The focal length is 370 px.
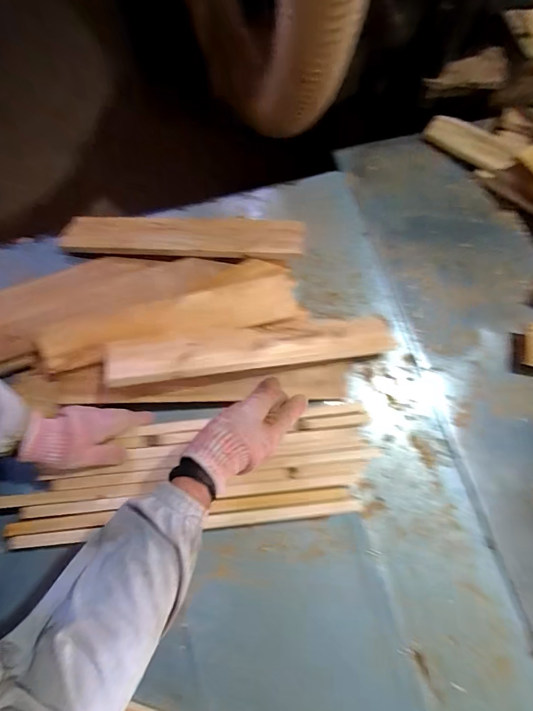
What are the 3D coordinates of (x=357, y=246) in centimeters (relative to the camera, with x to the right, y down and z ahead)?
(18.7, -22.4, 75.3)

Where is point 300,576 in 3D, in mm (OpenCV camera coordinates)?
(55, 356, 592)

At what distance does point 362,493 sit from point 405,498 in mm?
75

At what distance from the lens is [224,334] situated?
23.93 inches

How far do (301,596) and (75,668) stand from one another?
396mm

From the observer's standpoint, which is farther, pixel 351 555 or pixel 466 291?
pixel 466 291

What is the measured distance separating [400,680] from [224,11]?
1297mm

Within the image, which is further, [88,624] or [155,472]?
[155,472]

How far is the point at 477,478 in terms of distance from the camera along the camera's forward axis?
63.2 cm

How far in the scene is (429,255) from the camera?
75.5cm

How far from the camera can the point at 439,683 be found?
0.558 meters

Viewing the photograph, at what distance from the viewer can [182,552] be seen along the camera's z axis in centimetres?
34.4

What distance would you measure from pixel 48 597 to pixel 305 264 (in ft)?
2.087

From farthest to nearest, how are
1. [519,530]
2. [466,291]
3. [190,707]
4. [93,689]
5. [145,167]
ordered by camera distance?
[145,167] → [466,291] → [519,530] → [190,707] → [93,689]

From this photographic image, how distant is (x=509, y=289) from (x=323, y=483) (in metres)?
0.548

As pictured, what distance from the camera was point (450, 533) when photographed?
615 mm

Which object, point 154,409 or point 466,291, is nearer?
point 154,409

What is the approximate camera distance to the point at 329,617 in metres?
0.580

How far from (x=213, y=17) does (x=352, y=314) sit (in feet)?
2.401

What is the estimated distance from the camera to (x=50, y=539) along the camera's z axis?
1.730 feet

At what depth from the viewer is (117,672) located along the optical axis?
0.284 metres

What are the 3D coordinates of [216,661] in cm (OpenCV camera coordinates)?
(-7.5, 46.7, 55.9)

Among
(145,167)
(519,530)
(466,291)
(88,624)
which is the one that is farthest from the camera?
(145,167)
